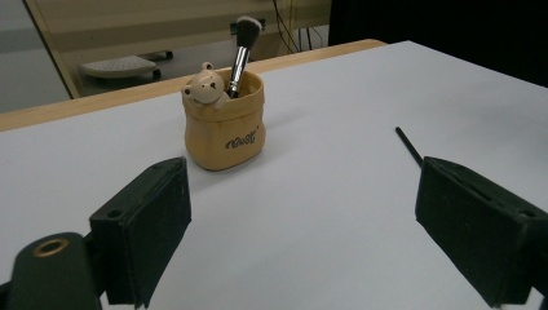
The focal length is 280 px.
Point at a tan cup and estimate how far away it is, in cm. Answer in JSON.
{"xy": [225, 132], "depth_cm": 26.0}
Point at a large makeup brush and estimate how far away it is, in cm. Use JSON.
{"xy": [248, 25], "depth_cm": 28.1}
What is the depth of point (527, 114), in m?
0.400
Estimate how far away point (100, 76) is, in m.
1.700
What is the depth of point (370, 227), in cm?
23.9
